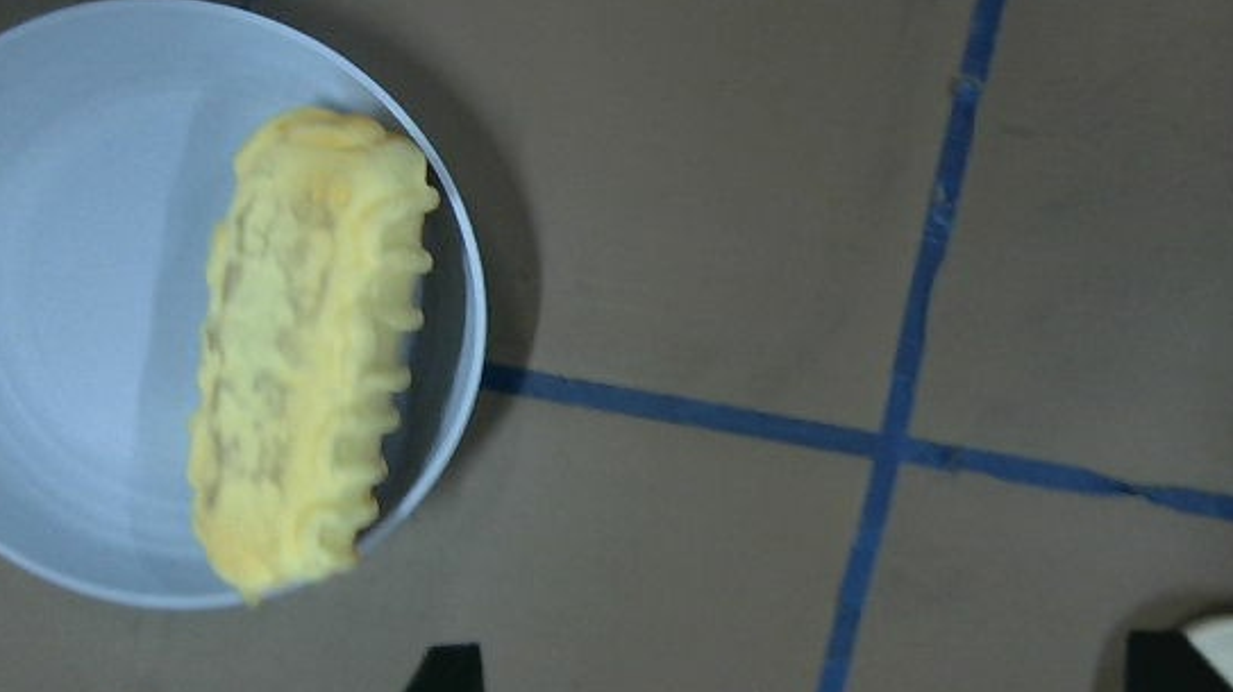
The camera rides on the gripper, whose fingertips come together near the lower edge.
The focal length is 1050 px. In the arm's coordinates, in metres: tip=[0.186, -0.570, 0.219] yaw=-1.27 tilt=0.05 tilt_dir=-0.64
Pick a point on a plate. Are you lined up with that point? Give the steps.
Plate: at (128, 103)
Where the gripper would land: (732, 403)
Offset right in the image ≈ -0.202 m
Offset up in the image ≈ 0.108 m
Image right, in the arm's axes = (cos(yaw), sin(yaw)) = (cos(-1.27), sin(-1.27)) = (0.296, -0.955)
Image up, in the arm's axes = (-sin(yaw), cos(yaw)) = (0.955, 0.296)
Move = offset right × image right + offset up × image up = -0.202 × (0.296, -0.955) + 0.108 × (0.955, 0.296) = (0.043, 0.225) m
Goal = tip + move = (0.186, -0.570) + (0.043, 0.225) = (0.229, -0.345) m
Length of the move = √(0.043² + 0.225²) = 0.229 m
Lined up (within 0.02 m)? 0.229 ≥ 0.02, so no
